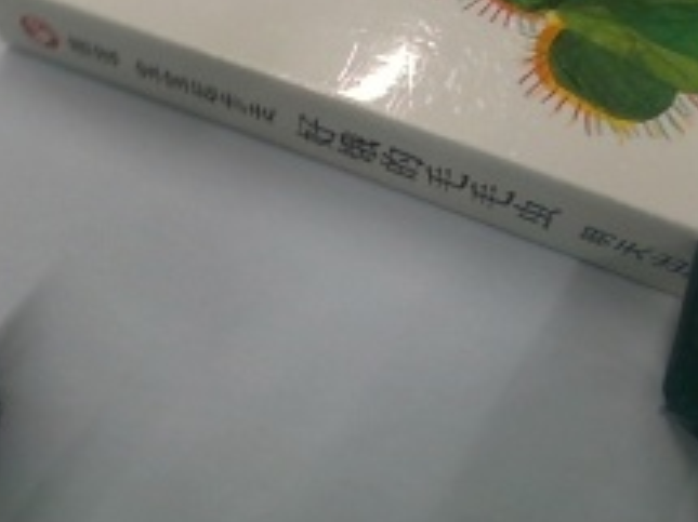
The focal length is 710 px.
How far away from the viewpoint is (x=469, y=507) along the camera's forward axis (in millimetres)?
91

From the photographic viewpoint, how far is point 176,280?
0.100 metres

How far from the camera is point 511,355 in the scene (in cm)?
10.0

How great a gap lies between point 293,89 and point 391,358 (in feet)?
0.130

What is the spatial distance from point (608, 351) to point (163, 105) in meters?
0.077

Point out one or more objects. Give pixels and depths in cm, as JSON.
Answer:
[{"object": "book", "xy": [508, 47], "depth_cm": 10.2}]

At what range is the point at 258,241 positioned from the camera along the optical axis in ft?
0.340

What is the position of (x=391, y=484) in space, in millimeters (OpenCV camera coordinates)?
(5, 29, 91)

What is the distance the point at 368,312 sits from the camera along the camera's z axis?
0.330ft

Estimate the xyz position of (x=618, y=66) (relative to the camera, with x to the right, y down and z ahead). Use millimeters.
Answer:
(37, -27, 102)

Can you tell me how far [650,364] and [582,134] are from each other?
0.110 feet

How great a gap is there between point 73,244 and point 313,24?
4.7cm

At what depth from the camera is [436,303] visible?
0.102 m

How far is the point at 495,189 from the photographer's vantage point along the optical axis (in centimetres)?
10.0

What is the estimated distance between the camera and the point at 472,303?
0.103 m
